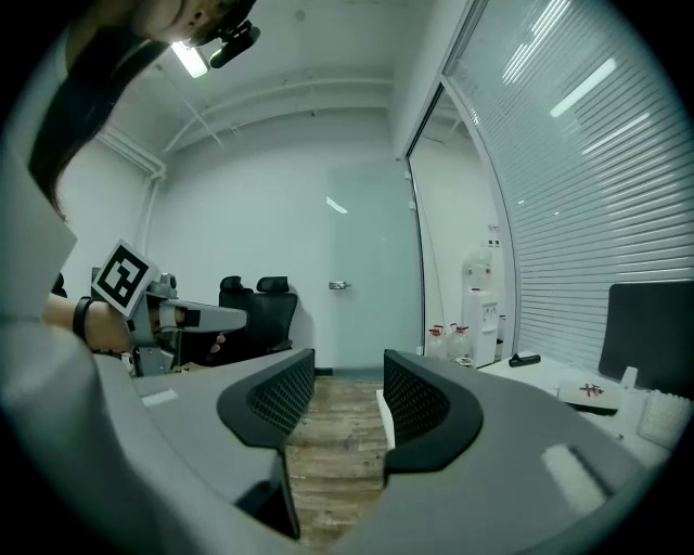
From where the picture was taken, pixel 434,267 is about 5.5 ft away.
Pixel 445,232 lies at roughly 5.7 ft from the camera.
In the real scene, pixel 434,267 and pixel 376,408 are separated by 4.9 ft, point to point.
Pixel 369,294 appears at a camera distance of 5.0 ft.
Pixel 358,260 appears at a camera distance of 5.1 ft.
